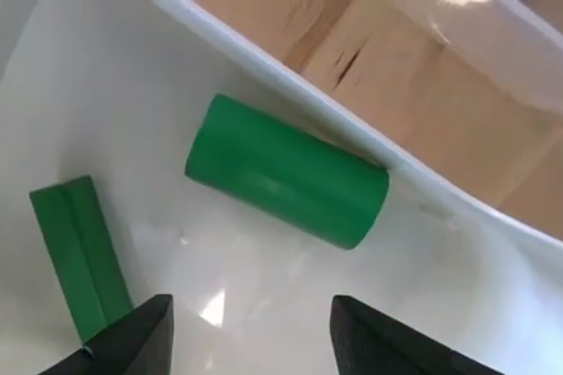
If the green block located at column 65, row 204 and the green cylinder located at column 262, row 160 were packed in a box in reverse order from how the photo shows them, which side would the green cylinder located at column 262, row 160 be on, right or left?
Left
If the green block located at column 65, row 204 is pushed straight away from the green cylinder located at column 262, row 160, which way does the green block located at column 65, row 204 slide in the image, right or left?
Left
